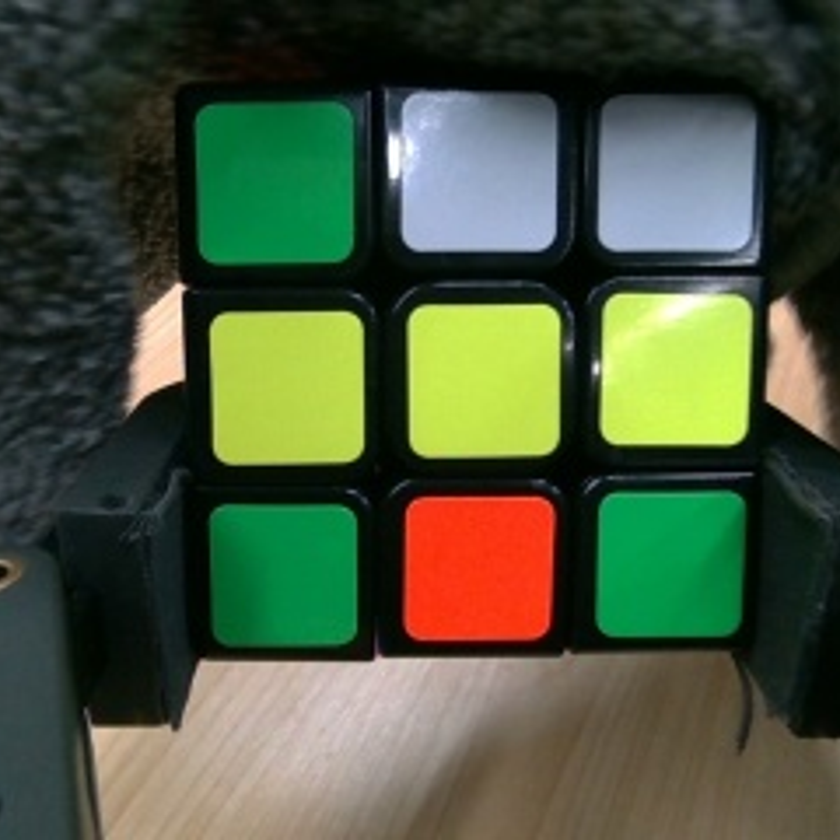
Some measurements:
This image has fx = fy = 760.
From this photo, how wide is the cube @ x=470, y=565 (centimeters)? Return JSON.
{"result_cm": 2.0}
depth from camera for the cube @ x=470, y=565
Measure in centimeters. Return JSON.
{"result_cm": 8.7}
